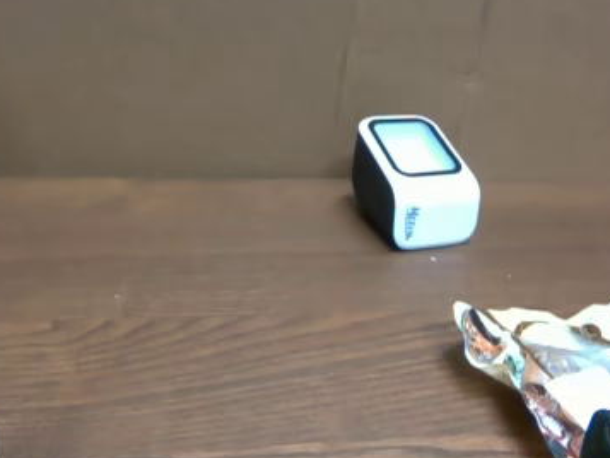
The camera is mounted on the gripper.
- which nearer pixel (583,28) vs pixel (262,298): pixel (262,298)
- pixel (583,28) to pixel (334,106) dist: 11.1 inches
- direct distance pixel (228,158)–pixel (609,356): 16.4 inches
